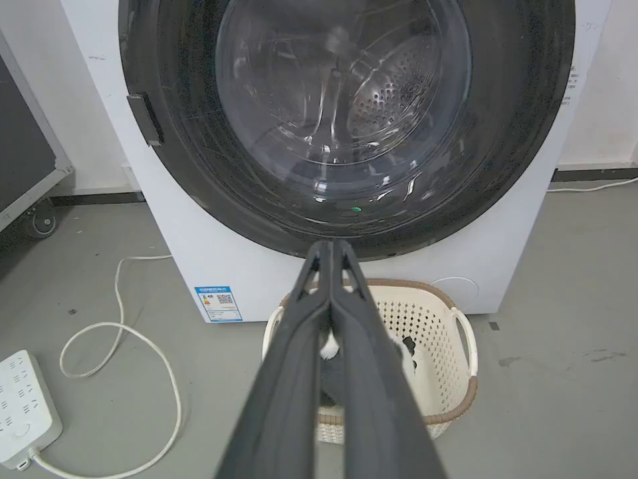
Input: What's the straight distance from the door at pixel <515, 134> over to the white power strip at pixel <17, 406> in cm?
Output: 93.4 centimetres.
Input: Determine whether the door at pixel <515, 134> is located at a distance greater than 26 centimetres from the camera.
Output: Yes.
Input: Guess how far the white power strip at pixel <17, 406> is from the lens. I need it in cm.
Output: 60.9 centimetres.
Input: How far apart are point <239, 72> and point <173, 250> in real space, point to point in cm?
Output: 31.6 centimetres.
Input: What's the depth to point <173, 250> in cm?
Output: 56.8 centimetres.
